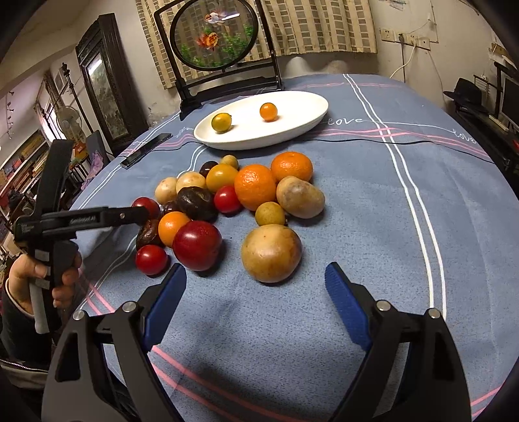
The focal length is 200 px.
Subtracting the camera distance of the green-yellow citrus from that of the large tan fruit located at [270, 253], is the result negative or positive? Negative
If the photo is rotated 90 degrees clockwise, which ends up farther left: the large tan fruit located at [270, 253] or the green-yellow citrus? The large tan fruit
